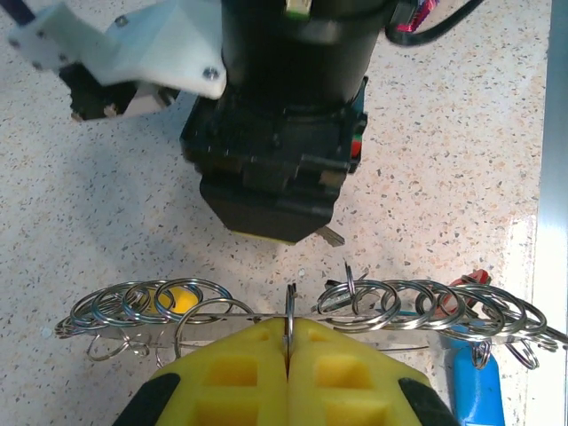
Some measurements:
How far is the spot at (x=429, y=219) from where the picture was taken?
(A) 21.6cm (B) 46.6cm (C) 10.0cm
(A)

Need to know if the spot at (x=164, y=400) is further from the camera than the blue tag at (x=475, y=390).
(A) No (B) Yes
(A)

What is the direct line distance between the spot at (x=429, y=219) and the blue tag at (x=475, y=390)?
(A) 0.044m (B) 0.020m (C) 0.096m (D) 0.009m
(C)

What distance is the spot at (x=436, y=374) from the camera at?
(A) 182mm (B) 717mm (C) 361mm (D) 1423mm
(A)

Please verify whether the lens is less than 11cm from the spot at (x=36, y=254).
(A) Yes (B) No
(B)

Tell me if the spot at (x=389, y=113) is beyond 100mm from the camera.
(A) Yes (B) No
(A)

